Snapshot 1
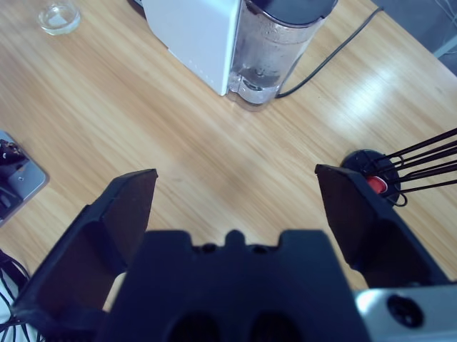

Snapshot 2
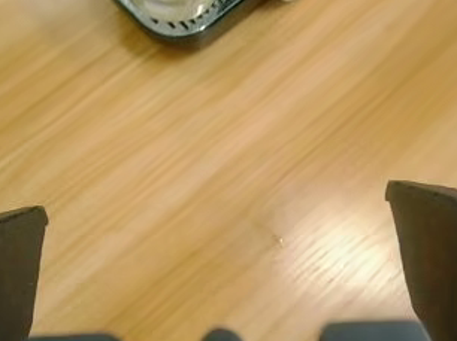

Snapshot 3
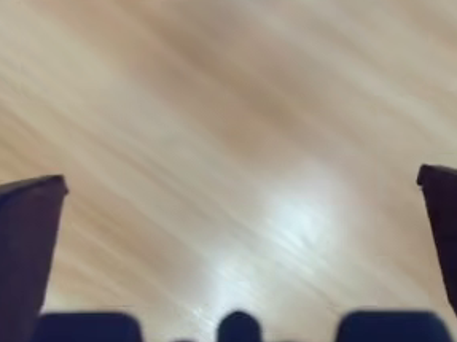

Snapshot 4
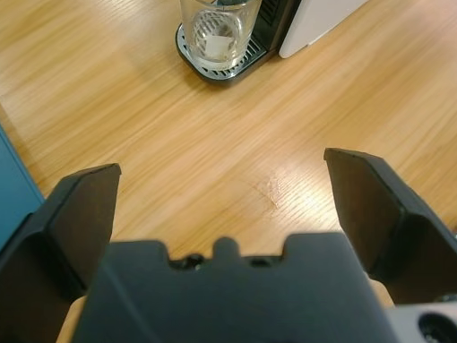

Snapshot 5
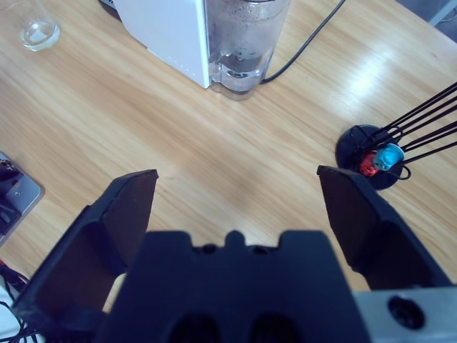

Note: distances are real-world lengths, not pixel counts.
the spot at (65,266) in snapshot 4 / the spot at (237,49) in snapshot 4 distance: 9.5 inches
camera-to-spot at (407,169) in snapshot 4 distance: 12.3 inches
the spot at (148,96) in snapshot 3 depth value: 12.8 inches
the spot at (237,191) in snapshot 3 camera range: 12.8 inches
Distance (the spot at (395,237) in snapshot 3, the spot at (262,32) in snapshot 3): 6.5 inches
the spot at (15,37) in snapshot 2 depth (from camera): 12.1 inches
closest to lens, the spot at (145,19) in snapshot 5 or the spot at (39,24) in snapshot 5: the spot at (145,19) in snapshot 5
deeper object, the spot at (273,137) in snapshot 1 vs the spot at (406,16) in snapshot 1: the spot at (406,16) in snapshot 1
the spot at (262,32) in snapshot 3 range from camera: 12.5 inches
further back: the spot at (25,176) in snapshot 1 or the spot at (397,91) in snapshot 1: the spot at (397,91) in snapshot 1
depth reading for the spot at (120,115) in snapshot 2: 11.7 inches
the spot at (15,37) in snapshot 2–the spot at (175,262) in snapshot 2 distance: 7.3 inches
